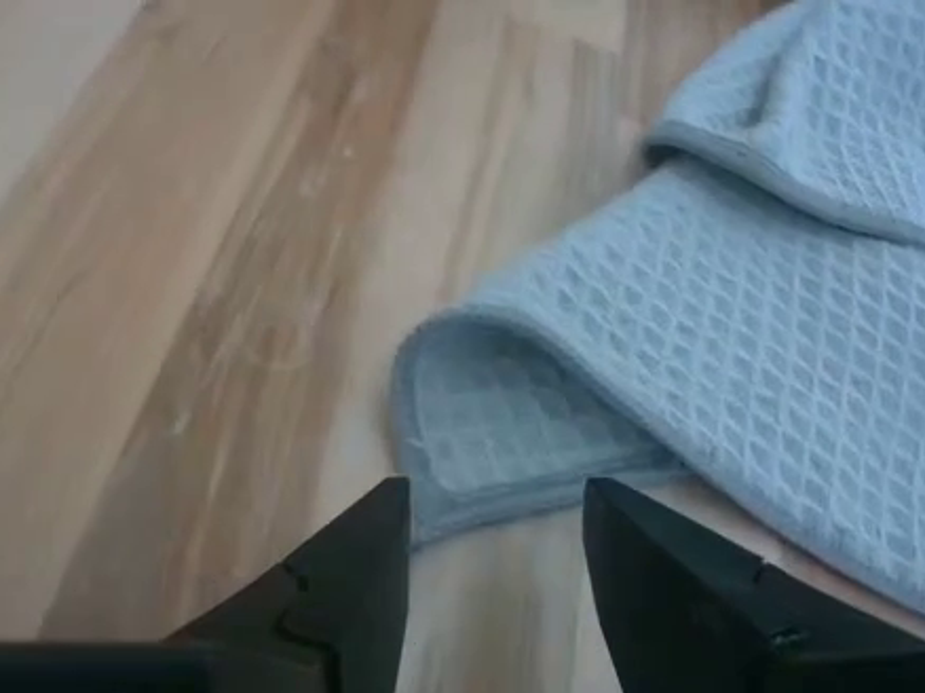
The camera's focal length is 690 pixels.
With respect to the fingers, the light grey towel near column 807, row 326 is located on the right.
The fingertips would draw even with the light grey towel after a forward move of 6.2 centimeters.
